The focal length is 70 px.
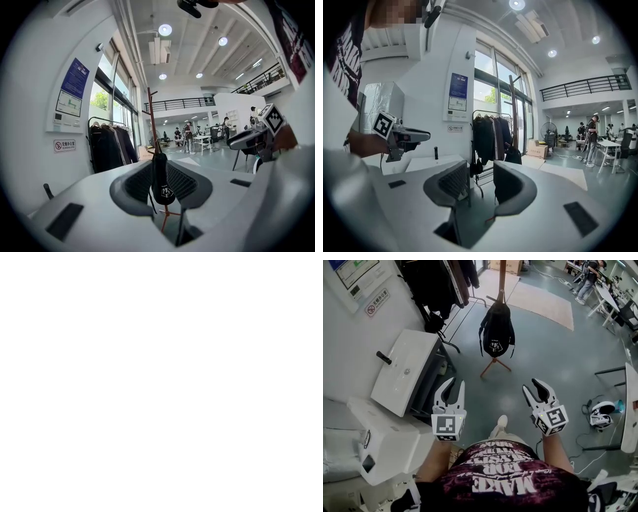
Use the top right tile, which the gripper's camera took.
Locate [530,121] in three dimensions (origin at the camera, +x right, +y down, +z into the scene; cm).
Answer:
(252.4, -18.6, 337.1)

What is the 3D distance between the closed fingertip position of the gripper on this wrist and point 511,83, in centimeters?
74.1

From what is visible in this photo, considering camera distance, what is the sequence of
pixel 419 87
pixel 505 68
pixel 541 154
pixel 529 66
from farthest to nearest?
pixel 529 66
pixel 505 68
pixel 541 154
pixel 419 87

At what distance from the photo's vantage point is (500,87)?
85.28 inches

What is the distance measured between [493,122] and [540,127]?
147.43 inches

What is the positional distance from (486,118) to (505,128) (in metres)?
0.39

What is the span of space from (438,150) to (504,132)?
113.7 centimetres

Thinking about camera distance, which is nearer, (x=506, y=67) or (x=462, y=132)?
(x=462, y=132)

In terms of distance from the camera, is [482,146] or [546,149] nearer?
[482,146]

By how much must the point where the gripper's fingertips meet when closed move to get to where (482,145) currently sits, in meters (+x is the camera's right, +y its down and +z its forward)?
(0.029, 0.267, 1.057)

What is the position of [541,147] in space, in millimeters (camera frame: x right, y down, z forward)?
(2286, 850, 2293)

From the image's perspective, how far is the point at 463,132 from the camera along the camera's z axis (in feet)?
3.94

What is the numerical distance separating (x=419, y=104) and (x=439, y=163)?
0.88 meters

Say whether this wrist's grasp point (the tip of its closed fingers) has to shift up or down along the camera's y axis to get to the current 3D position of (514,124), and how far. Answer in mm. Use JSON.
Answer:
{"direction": "up", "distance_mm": 55}

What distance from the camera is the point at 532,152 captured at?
2.57 metres

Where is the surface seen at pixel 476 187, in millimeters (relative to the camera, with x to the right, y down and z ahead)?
(-89, 1229, 1209)

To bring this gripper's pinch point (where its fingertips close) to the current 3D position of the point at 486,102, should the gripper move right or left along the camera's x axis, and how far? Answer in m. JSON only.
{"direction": "right", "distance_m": 0.161}

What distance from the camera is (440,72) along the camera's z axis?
100.7 centimetres

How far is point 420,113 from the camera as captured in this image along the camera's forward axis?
88.6 cm

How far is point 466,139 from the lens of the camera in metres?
1.22

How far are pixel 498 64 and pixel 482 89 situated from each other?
5.362ft

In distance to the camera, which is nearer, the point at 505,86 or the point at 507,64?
the point at 505,86

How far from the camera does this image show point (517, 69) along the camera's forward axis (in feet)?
10.46

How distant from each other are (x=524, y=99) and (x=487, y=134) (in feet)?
10.13

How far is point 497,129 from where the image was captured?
1263 millimetres

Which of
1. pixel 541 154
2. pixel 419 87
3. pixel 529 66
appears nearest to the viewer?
pixel 419 87

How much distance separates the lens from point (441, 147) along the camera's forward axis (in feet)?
3.34
